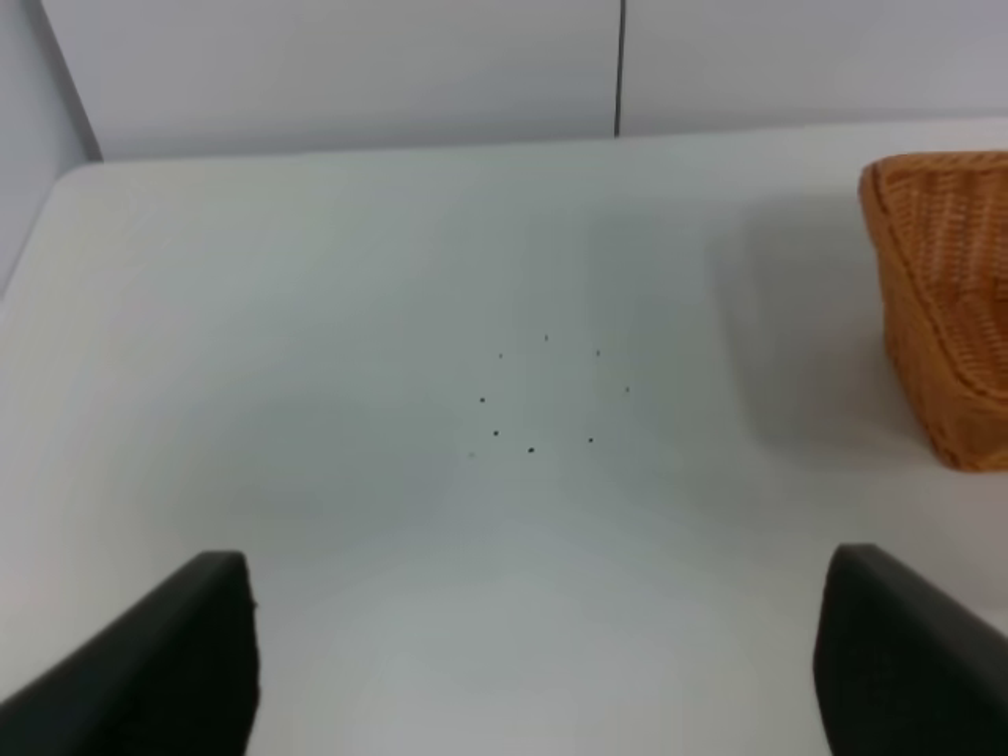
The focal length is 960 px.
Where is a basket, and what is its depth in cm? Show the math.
Position in the image: (945, 268)
Edges: (933, 153), (933, 448)
Span in the image = 448 - 153 = 295 px
Actual span ≈ 16.4 cm
Depth = focal length * actual span / span in the image = 960 * 16.4 / 295 = 53.4 cm
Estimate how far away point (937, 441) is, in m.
0.495
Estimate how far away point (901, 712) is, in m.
0.096
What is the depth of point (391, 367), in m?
0.579
